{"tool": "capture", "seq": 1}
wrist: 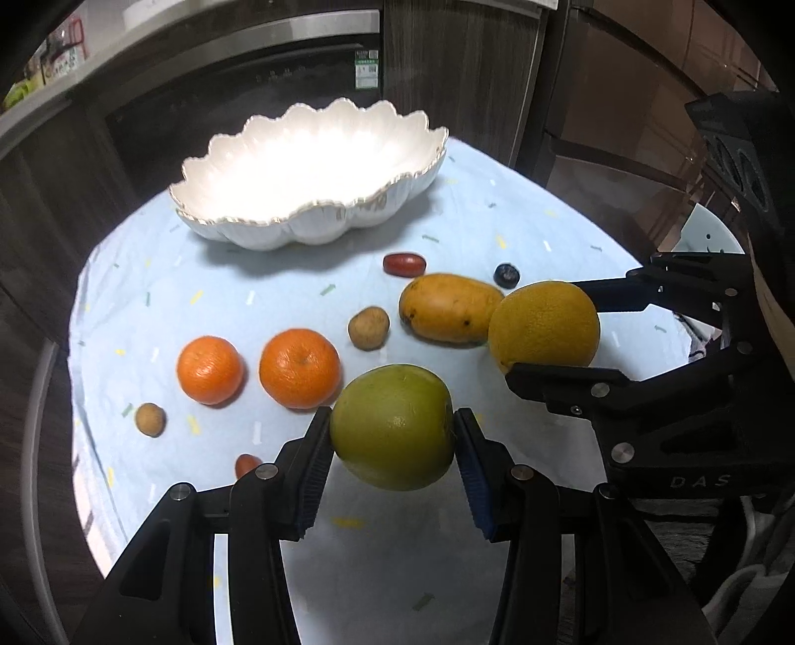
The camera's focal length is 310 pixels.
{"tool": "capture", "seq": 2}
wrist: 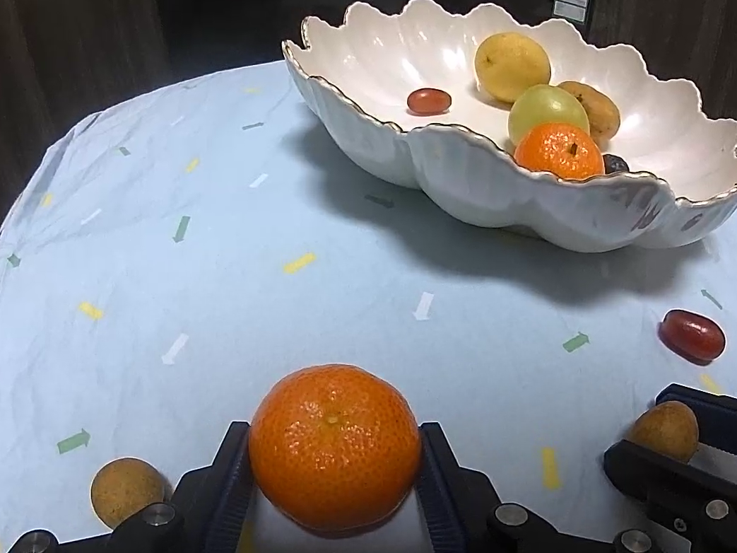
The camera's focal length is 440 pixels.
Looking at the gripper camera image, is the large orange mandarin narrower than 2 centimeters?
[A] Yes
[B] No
[B] No
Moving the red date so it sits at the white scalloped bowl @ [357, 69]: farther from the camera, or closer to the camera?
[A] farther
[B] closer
[A] farther
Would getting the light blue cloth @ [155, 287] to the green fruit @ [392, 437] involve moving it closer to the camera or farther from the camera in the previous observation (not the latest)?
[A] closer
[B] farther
[A] closer
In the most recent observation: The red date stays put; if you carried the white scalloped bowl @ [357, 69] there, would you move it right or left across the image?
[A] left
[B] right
[B] right
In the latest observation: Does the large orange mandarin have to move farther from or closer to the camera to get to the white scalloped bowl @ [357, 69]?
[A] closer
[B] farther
[B] farther
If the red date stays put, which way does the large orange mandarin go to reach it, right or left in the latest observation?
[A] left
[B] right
[B] right
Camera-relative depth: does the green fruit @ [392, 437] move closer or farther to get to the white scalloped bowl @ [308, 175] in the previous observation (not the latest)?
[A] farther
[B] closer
[A] farther
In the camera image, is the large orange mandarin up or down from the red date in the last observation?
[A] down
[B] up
[A] down
